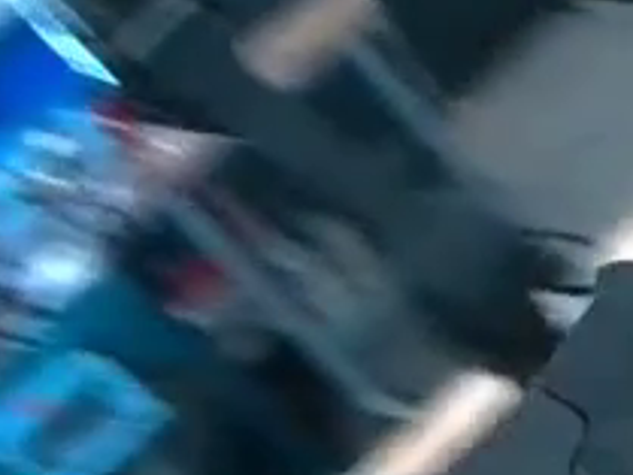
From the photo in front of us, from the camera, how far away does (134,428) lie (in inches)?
100.55

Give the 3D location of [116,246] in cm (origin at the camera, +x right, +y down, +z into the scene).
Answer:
(-45.8, 1.3, 257.7)

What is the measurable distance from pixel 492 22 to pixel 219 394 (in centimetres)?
251.0

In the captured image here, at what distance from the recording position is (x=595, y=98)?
3.505 m

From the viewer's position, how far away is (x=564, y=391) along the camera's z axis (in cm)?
7.3

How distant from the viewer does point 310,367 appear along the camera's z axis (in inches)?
113.35

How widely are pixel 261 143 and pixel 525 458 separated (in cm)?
58.8

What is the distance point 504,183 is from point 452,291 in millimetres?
3011

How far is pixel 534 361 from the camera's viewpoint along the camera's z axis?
635mm

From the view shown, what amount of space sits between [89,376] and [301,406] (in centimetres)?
61.2

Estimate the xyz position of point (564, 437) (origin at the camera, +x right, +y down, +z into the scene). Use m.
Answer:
(0.016, 0.013, 0.065)

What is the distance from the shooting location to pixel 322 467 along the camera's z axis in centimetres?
263.8

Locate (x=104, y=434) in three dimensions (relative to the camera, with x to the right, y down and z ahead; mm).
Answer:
(-465, 448, 2541)

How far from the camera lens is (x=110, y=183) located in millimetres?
2742

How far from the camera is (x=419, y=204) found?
624mm

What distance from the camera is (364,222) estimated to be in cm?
63.0

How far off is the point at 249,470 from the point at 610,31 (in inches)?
92.81
